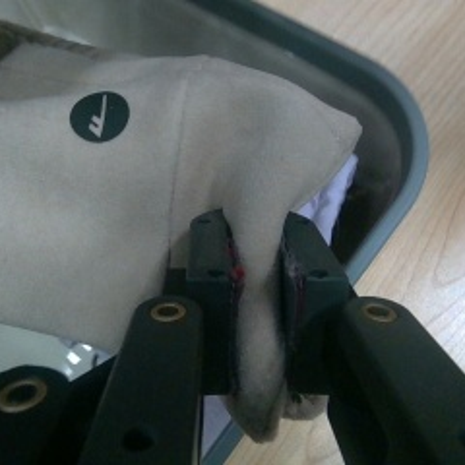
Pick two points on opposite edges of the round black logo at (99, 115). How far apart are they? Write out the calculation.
Real span ≈ 1.2 cm
Edge pixels: (99, 93), (99, 142)
Span in pixels = 142 - 93 = 49 px
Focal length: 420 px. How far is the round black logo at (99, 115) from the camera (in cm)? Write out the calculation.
Depth = focal length × real span / span in pixels = 420 × 1.2 / 49 = 10.3 cm
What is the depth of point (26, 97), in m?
0.102
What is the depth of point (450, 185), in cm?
20.8
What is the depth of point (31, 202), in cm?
9.4
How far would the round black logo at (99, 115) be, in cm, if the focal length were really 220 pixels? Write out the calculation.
Depth = focal length × real span / span in pixels = 220 × 1.2 / 49 = 5.4 cm
